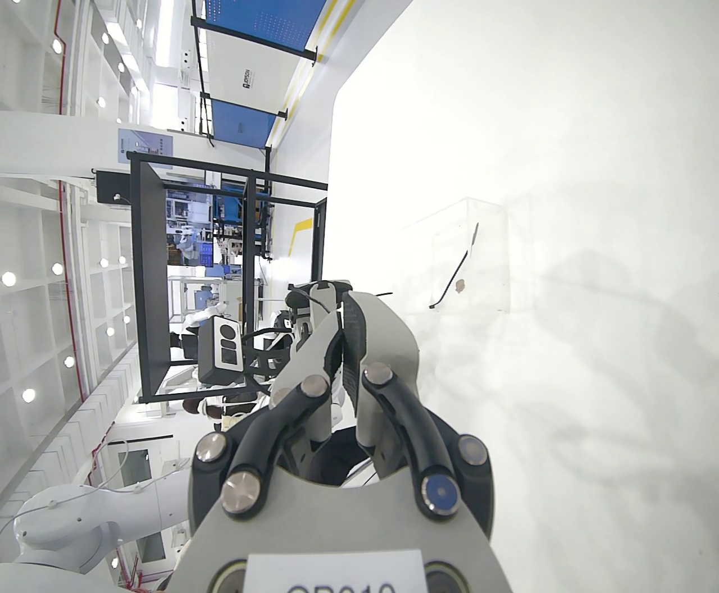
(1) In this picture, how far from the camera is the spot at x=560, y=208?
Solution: 184 millimeters
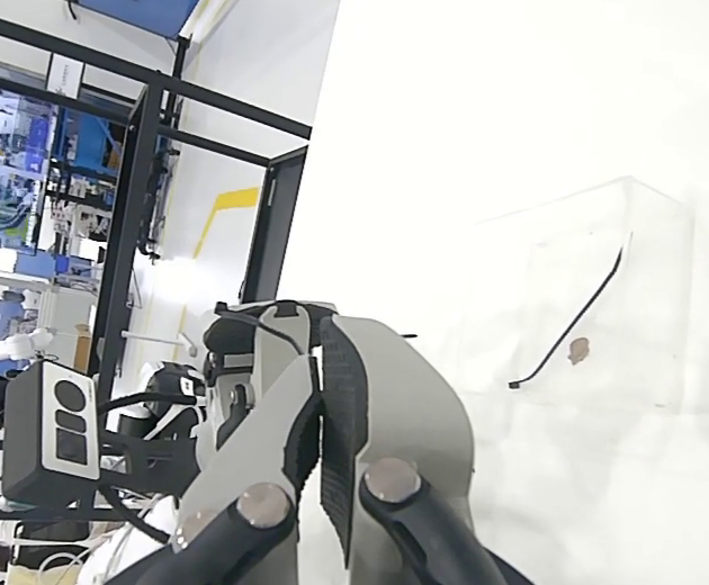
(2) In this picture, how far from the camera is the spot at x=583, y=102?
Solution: 308 millimeters
